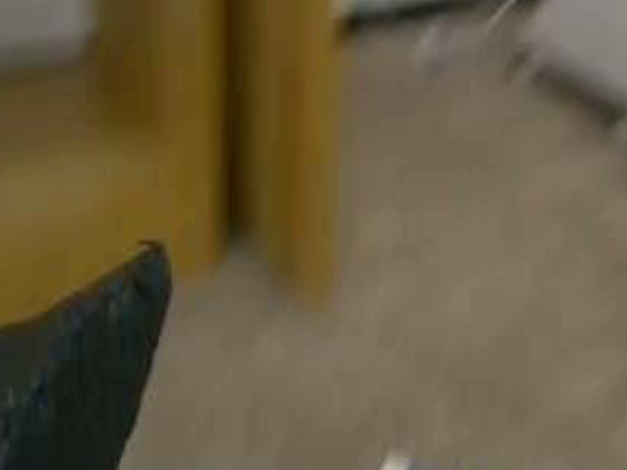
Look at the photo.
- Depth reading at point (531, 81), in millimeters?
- ~1585 mm.
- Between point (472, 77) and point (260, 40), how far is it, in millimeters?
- ~797 mm.
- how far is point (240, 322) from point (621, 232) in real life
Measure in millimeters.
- ~622 mm.
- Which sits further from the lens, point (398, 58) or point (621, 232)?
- Point (398, 58).
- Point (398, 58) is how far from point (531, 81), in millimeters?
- ~292 mm.
